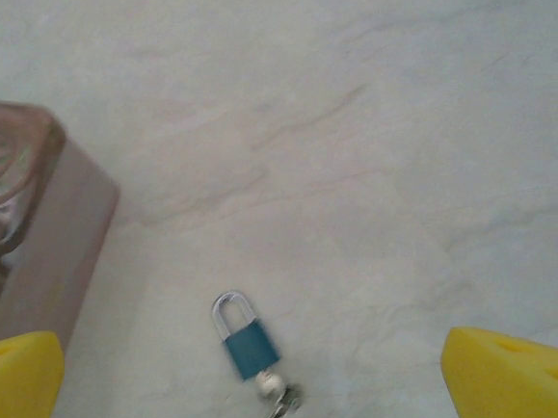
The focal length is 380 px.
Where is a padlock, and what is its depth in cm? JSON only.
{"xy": [251, 348], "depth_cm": 20.6}
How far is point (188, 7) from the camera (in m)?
0.332
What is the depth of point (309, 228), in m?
0.238
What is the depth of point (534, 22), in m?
0.275
